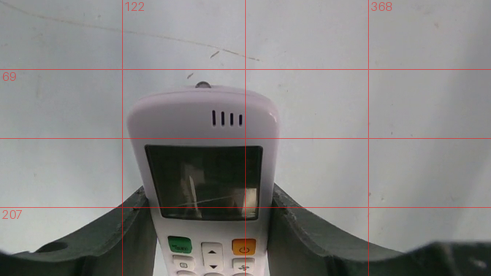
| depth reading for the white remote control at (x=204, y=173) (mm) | 105 |
